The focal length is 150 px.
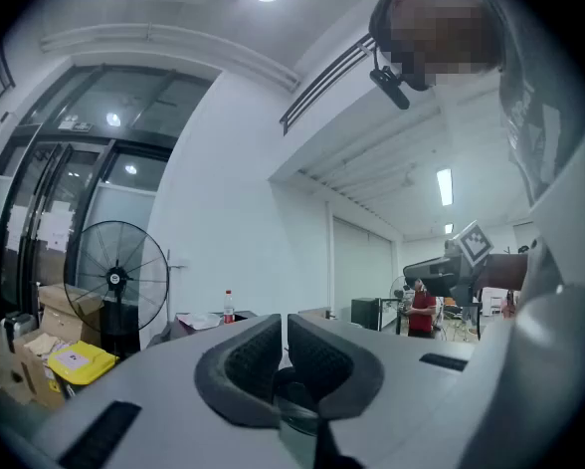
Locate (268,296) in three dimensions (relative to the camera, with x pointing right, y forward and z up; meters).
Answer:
(-0.261, 1.532, -0.668)

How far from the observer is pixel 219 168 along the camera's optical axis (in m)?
1.476

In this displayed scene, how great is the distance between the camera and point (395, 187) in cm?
222.9

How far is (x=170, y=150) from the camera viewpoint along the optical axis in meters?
1.344

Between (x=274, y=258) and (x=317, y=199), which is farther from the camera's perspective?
(x=317, y=199)

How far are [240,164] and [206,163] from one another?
392mm

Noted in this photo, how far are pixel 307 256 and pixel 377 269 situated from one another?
8.473 feet

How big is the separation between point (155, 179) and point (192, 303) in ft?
4.759

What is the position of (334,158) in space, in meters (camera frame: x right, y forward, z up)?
(0.550, 1.812, 0.982)

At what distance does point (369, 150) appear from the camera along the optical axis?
5.237ft

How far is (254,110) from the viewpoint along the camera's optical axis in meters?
1.938

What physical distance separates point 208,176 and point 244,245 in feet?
2.690

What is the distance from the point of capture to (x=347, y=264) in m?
2.738

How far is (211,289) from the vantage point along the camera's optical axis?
121.4 cm

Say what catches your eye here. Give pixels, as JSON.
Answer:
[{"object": "yellow box", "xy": [74, 359]}, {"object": "pedestal fan", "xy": [119, 281]}]

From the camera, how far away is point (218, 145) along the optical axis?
1508 mm

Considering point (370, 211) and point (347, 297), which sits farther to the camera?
point (370, 211)

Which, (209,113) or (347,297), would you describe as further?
(347,297)
